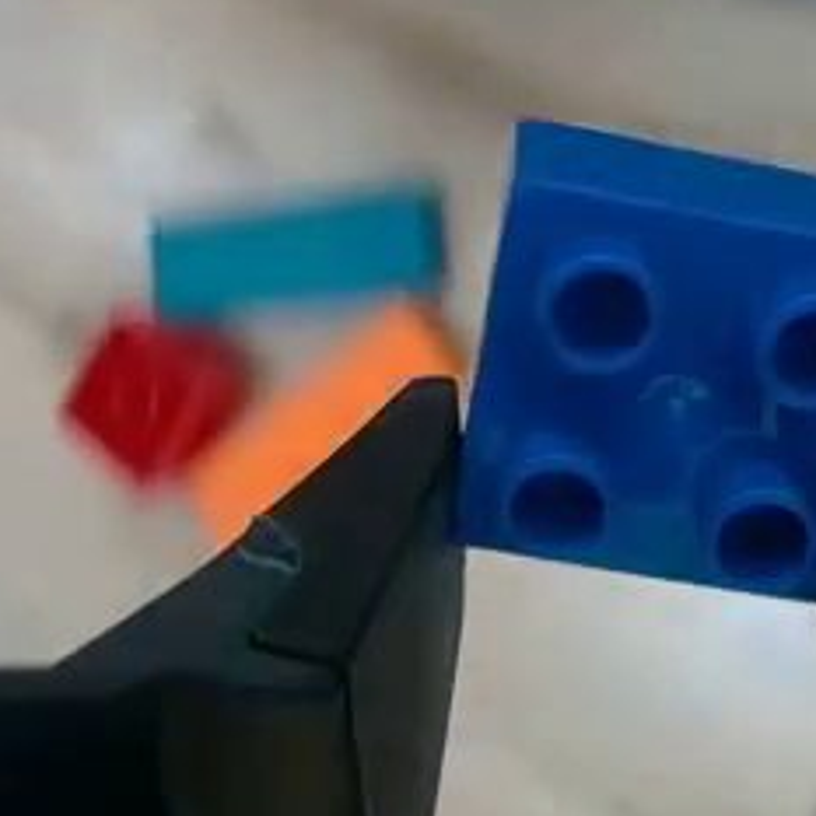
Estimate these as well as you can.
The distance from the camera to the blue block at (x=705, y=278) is 8.2 centimetres.
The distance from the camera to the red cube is 26.8 centimetres.
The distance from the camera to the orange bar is 26.2 centimetres.
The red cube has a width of 3.6 centimetres.
